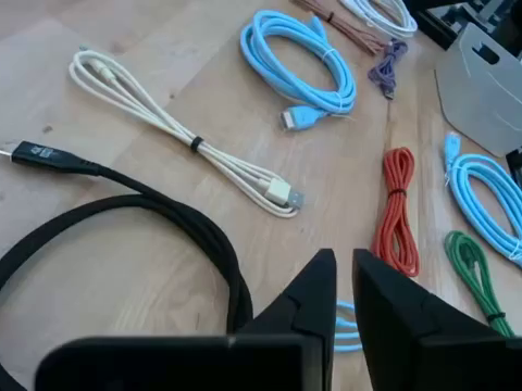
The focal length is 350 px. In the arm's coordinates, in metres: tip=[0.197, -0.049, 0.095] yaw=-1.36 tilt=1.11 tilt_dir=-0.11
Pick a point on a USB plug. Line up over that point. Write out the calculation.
USB plug: at (28, 153)
Spot straight below the gripper: (216, 345)
Offset right in the picture ≈ -0.114 m
Offset up in the picture ≈ 0.074 m
Picture right, in the arm's axes = (cos(yaw), sin(yaw)) = (cos(-1.36), sin(-1.36)) = (0.209, -0.978)
Picture up, in the arm's axes = (-sin(yaw), cos(yaw)) = (0.978, 0.209)
Move = offset right × picture right + offset up × picture up = -0.114 × (0.209, -0.978) + 0.074 × (0.978, 0.209) = (0.049, 0.127) m
New position = tip + move = (0.197, -0.049) + (0.049, 0.127) = (0.246, 0.078) m
Length of the move = √(0.049² + 0.127²) = 0.136 m
Already lined up (within 0.02 m)? 0.136 ≥ 0.02, so no
